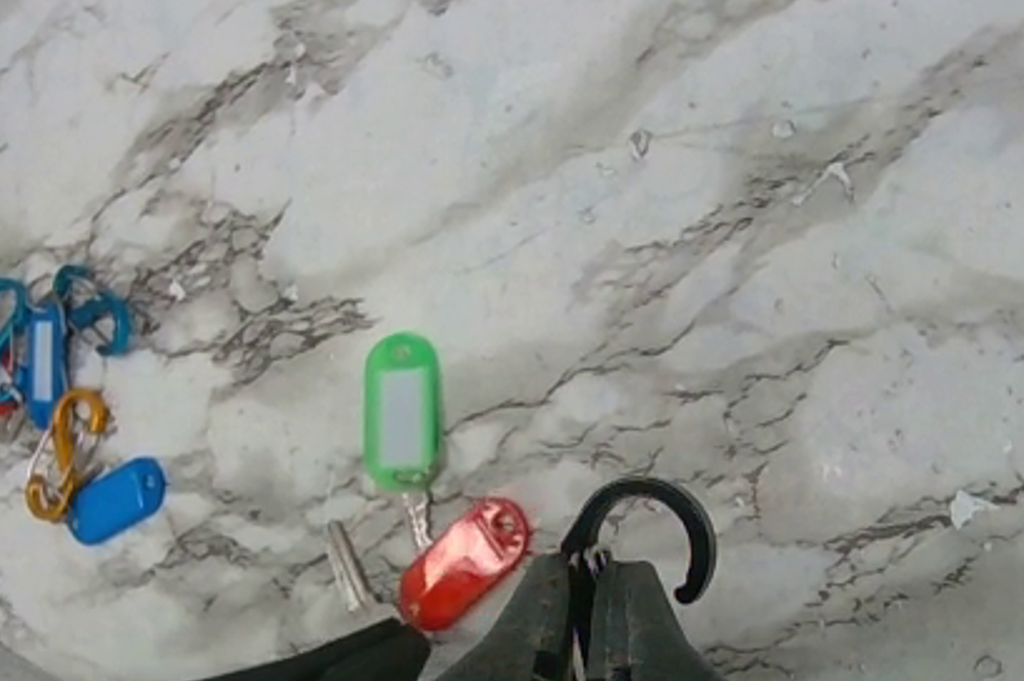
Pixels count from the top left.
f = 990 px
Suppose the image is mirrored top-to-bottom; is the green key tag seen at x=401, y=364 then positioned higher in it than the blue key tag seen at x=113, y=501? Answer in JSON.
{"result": "no"}
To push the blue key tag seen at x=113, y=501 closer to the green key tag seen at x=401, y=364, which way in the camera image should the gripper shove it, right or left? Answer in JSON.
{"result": "right"}
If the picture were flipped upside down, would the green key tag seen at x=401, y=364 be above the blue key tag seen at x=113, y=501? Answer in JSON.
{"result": "no"}
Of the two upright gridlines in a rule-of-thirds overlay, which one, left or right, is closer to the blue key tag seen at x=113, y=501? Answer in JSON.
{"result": "left"}
